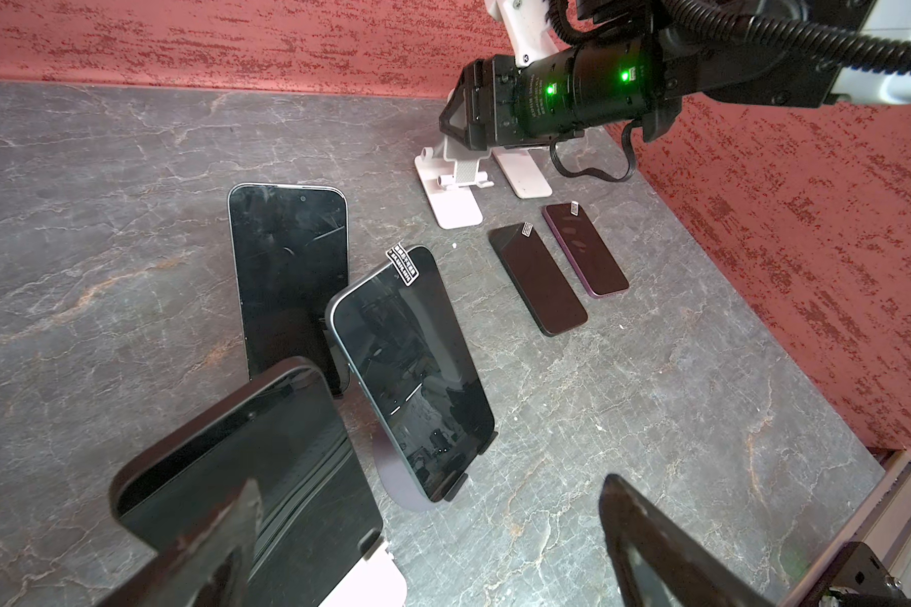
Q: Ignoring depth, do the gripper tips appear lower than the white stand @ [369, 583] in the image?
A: no
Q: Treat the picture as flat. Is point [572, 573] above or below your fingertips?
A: below
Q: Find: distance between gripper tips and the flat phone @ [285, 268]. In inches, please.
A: 7.0in
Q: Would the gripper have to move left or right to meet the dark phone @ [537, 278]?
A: right
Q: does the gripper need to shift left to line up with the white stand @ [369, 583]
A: yes
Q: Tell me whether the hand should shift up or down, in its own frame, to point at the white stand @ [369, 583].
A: down
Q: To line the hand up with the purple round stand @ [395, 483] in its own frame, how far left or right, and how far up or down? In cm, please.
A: left by 2.6cm and down by 16.1cm
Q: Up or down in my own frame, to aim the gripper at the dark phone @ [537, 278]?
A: down
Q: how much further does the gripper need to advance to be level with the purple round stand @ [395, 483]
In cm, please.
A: 12.5cm
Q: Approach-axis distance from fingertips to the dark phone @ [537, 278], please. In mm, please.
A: 330mm
